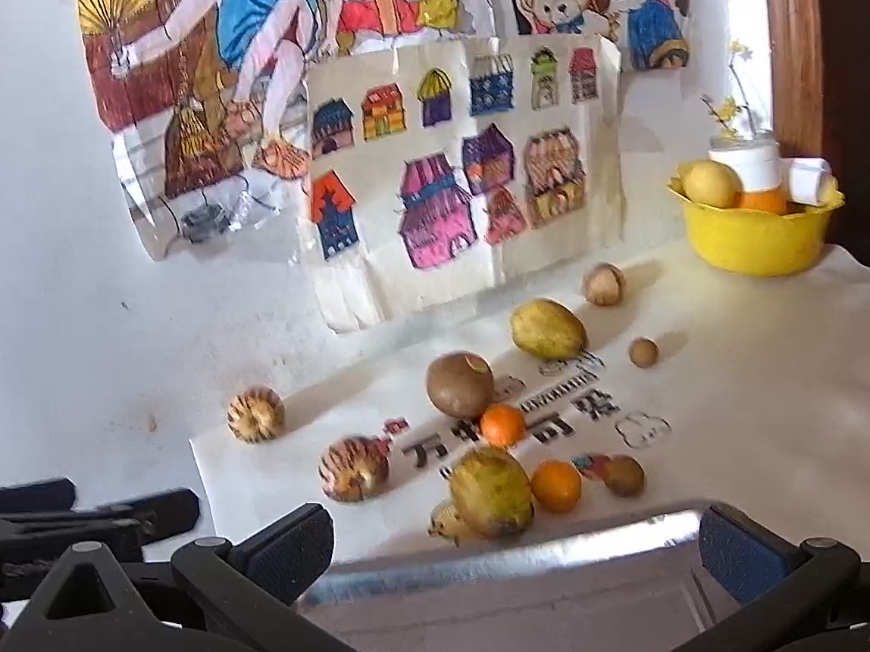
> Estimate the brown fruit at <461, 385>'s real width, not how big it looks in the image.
Approx. 5.6 cm.
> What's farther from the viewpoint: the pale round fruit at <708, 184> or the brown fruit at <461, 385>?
The pale round fruit.
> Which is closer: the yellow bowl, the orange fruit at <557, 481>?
The orange fruit.
